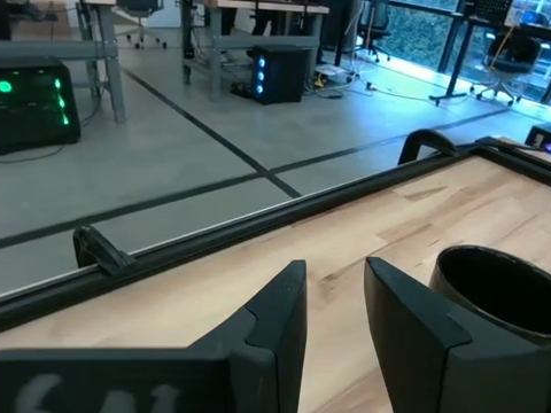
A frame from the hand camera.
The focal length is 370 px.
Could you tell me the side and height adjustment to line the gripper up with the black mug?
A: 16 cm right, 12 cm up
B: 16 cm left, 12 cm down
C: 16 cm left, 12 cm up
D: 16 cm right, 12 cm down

D: 16 cm right, 12 cm down

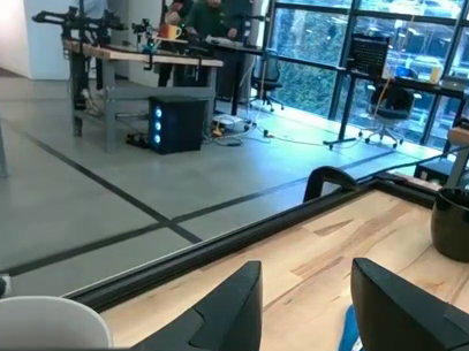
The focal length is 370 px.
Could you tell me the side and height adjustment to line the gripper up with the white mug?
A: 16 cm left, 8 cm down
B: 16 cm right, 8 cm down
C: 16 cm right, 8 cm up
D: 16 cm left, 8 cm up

A: 16 cm left, 8 cm down

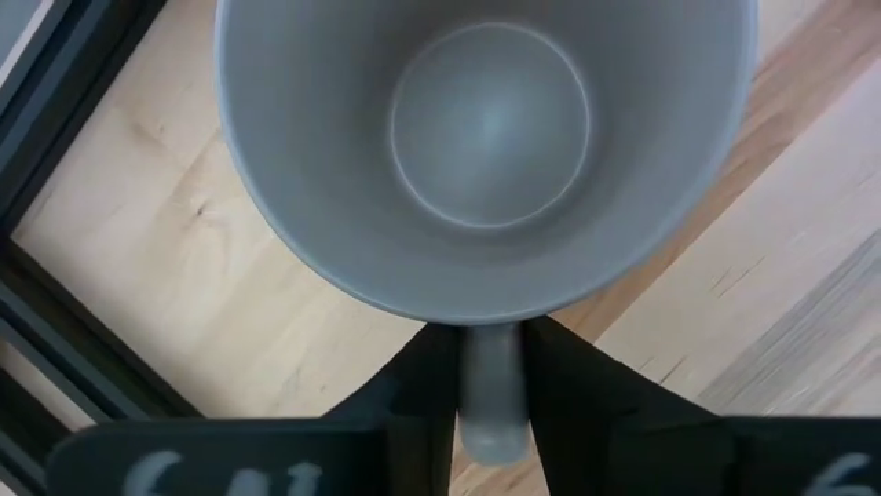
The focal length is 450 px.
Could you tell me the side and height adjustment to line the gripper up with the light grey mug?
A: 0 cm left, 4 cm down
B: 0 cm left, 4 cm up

B: 0 cm left, 4 cm up

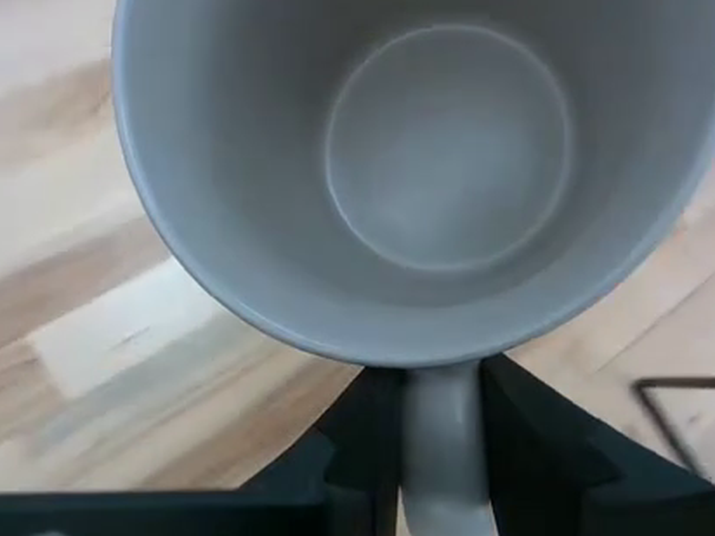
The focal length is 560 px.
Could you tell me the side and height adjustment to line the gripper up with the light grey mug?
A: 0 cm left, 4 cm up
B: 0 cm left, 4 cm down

A: 0 cm left, 4 cm up

